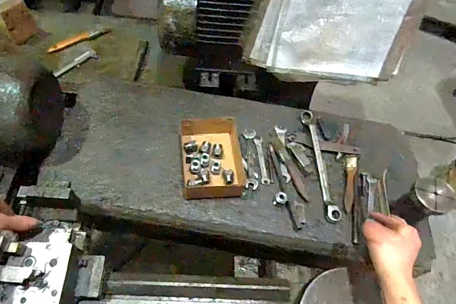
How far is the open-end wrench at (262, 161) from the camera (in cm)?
65.2
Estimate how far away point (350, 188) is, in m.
0.626
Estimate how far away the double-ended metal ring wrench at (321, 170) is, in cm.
65.0
